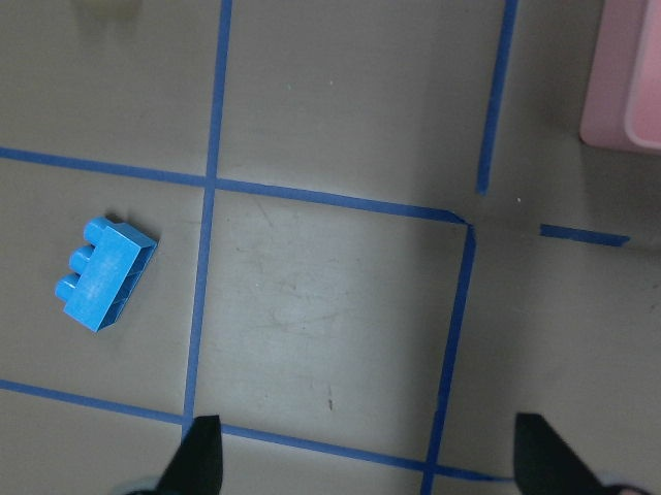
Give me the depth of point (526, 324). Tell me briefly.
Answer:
42.5cm.
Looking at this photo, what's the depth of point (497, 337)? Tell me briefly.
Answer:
The camera is 43.0cm from point (497, 337).
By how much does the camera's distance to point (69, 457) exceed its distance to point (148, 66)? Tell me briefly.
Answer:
That's about 6.6cm.
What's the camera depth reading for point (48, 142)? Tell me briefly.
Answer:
Somewhere near 45.1cm.
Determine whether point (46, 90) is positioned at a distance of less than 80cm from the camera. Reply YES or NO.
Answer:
YES
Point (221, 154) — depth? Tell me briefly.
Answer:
Looks like 43.4cm.
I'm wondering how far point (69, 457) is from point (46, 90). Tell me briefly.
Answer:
That's roughly 36.9cm.
